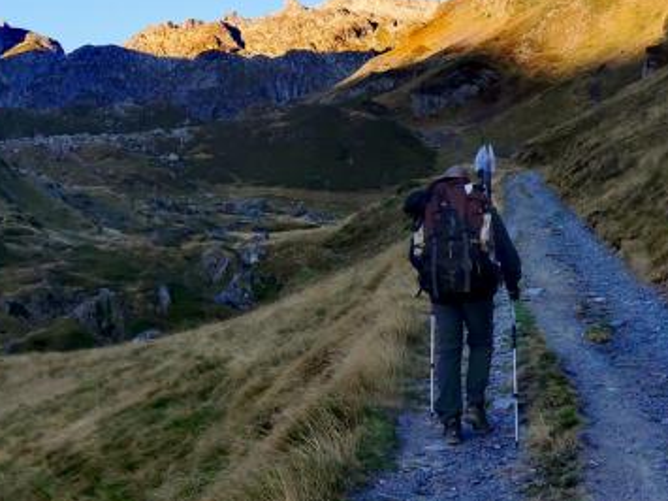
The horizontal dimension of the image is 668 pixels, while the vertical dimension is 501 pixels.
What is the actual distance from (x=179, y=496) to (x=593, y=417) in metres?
7.38

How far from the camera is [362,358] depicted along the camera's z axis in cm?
1393

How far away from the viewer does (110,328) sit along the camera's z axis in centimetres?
7532

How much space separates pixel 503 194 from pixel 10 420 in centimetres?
3372

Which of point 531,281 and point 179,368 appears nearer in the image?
point 531,281

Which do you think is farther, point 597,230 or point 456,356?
point 597,230

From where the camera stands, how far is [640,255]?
80.7ft

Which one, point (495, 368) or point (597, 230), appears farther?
point (597, 230)

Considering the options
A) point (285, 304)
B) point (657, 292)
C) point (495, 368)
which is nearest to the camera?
point (495, 368)

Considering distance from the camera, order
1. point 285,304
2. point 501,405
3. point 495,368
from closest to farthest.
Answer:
point 501,405 < point 495,368 < point 285,304

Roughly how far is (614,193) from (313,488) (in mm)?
30741

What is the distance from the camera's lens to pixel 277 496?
8.97 metres

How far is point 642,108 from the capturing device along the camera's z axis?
217 feet

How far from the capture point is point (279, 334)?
27.9 meters

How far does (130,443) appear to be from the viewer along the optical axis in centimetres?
2095

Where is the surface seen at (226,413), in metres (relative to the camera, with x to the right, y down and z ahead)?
(-2.47, 3.77, 19.23)

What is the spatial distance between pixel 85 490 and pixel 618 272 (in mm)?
15628

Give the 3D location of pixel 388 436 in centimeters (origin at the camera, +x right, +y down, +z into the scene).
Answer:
(73, 248, 1101)

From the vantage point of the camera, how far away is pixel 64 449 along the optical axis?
2338 centimetres

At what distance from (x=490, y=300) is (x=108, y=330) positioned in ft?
224

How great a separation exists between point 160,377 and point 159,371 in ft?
5.07

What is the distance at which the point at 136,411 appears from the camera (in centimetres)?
2410

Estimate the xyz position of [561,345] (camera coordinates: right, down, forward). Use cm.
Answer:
(433, 181, 1557)
